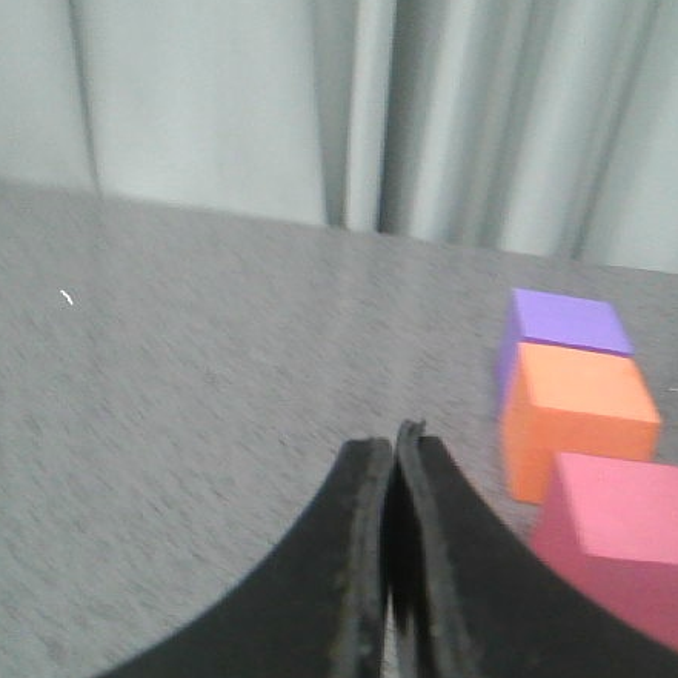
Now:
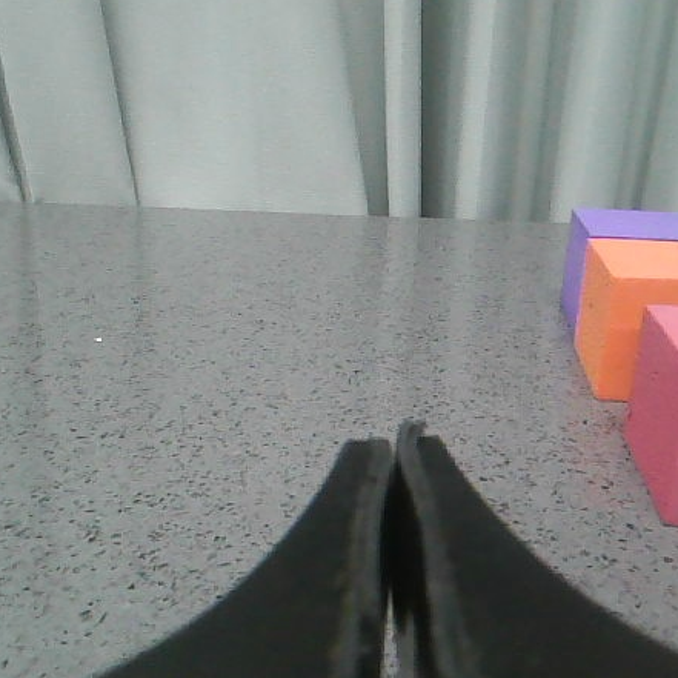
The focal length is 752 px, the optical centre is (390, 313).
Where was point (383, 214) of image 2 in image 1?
[339, 224]
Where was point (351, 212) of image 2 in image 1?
[308, 220]
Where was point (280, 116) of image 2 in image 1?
[246, 118]
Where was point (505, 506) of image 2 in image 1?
hidden
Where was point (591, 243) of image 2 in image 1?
[522, 348]
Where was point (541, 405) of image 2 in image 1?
hidden
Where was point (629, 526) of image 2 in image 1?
hidden
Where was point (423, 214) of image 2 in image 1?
[379, 227]
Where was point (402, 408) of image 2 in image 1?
hidden
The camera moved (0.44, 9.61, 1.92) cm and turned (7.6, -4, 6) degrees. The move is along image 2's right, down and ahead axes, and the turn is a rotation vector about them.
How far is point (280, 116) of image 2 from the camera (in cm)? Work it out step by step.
Same point in image 1: (246, 118)
Lens distortion: small
With the camera's turn undone = (246, 118) rotated by (-7.6, 4, -6) degrees = (289, 236)
Parallax in y = 236 - 116 = 120 px
Pixels from centre = 236 - 313 = -77 px
Depth = (focal length × move down - pixels from centre × move ahead) / parallax = (752 × 9.61 - (-77) × 1.92) / 120 = (7226.72 - (-147.84)) / 120 = 7374.56 / 120 = 61.5 cm
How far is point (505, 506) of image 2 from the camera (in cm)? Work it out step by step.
Same point in image 1: hidden, so can't triangulate
Estimated depth ≈ 26.5 cm
